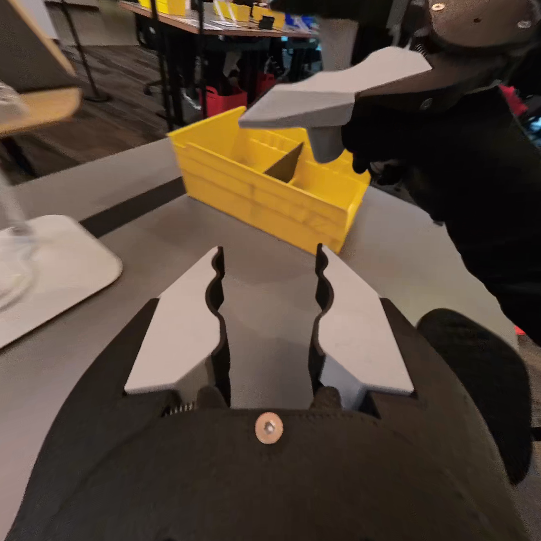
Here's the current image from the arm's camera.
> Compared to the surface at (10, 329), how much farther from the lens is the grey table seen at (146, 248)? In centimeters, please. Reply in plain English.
Depth difference is 9.7 cm.
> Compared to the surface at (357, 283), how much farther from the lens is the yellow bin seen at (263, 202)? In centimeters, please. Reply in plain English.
Depth difference is 23.4 cm.
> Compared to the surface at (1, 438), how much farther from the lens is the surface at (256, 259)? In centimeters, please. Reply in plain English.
Depth difference is 16.2 cm.
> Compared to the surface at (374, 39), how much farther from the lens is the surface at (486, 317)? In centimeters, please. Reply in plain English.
Depth difference is 18.2 cm.
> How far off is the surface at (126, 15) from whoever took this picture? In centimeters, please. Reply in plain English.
Its depth is about 399.6 cm.
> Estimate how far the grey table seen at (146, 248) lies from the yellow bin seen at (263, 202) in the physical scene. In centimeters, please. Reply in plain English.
Estimated: 18.0 cm.
